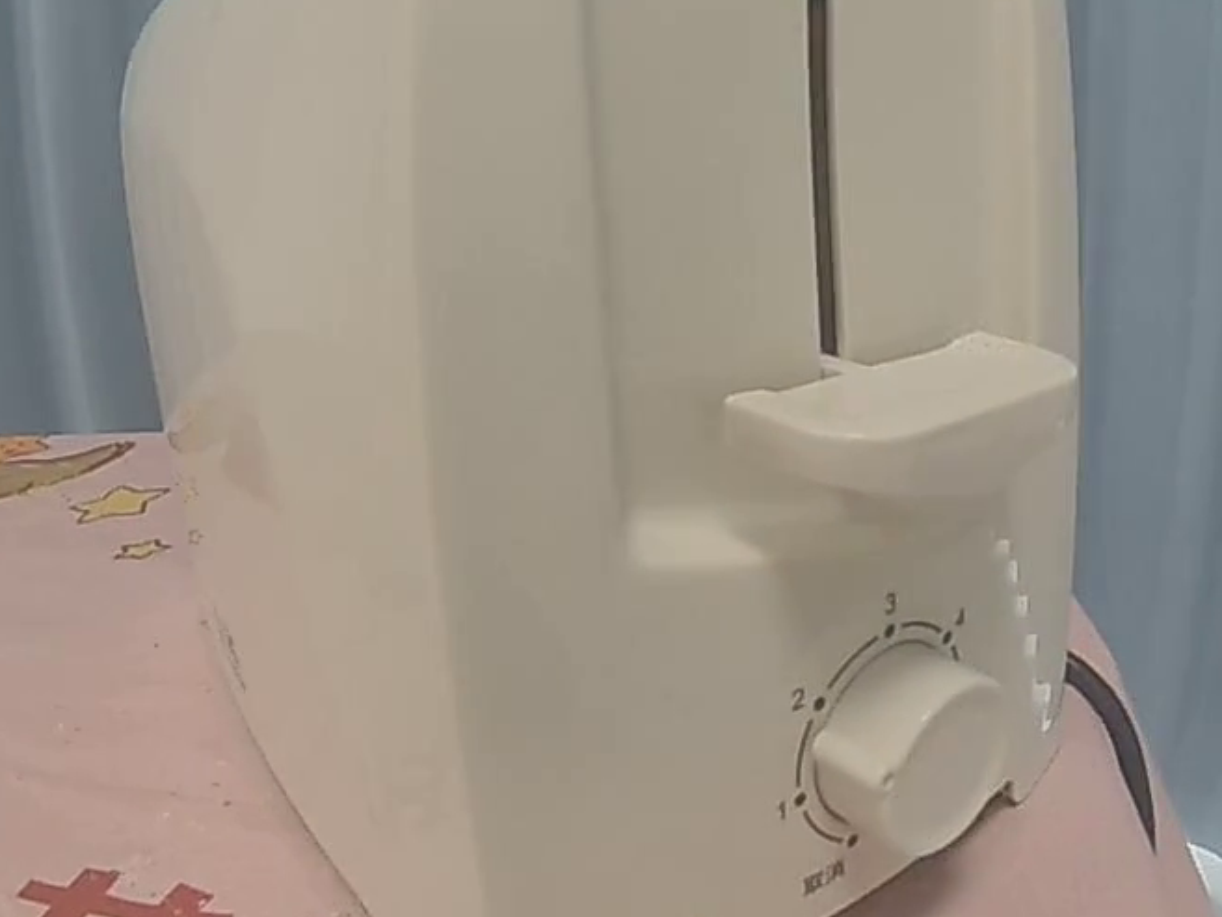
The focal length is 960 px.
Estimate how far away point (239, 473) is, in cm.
14.0
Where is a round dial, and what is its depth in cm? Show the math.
Pixel: (899, 741)
Edge pixels: (858, 836), (968, 664)
Size in pixels = √((968 − 858)² + (836 − 664)²) = 204 px
Real size ≈ 2.7 cm
Distance from the camera = focal length × real size ÷ size in pixels = 960 × 2.7 ÷ 204 = 12.7 cm
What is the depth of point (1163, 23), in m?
0.81
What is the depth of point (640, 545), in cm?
10.5
